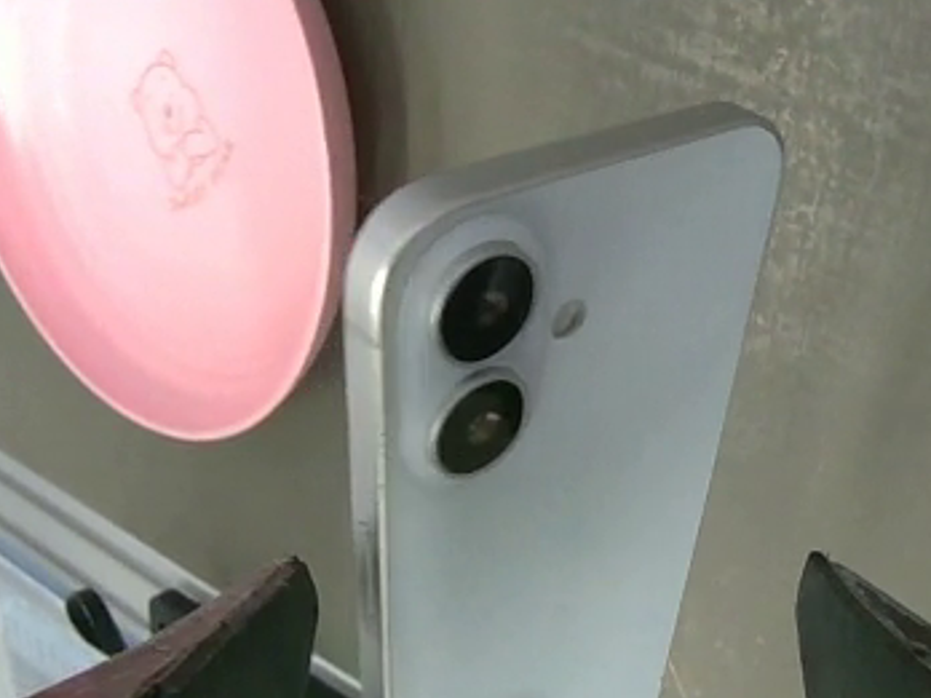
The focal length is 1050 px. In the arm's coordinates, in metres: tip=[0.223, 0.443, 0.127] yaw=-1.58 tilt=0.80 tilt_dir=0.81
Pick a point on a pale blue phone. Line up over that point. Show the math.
Pale blue phone: at (544, 485)
Spot straight below the gripper: (709, 485)
Offset right in the picture ≈ -0.006 m
Offset up in the picture ≈ 0.012 m
Picture right, in the arm's axes = (cos(yaw), sin(yaw)) = (cos(-1.58), sin(-1.58)) = (-0.009, -1.000)
Picture up, in the arm's axes = (-sin(yaw), cos(yaw)) = (1.000, -0.009)
Move = offset right × picture right + offset up × picture up = -0.006 × (-0.009, -1.000) + 0.012 × (1.000, -0.009) = (0.012, 0.006) m
Target = tip + move = (0.223, 0.443) + (0.012, 0.006) = (0.235, 0.449) m
Distance to move = √(0.012² + 0.006²) = 0.013 m
Lined up to begin with (within 0.02 m)? 0.013 < 0.02, so yes
